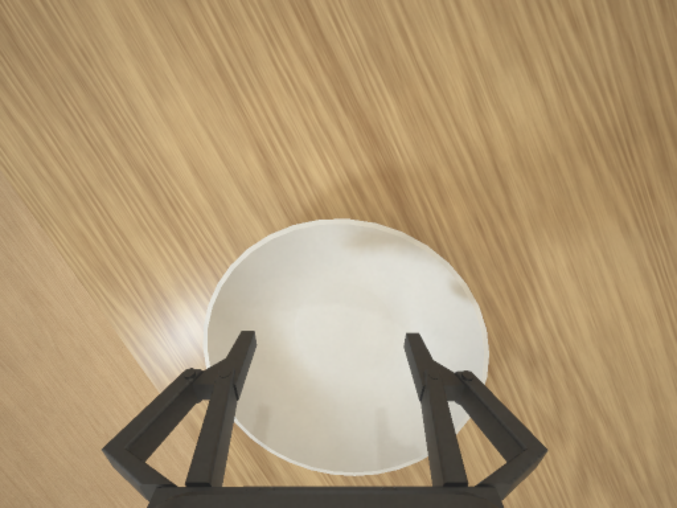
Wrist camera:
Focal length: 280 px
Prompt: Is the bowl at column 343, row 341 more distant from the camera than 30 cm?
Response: No.

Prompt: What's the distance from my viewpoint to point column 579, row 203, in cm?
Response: 18.7

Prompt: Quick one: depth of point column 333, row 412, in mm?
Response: 225

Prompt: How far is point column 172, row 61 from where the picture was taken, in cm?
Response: 19.1

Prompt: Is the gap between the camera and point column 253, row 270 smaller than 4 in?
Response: No.

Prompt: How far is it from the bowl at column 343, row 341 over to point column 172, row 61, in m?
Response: 0.239

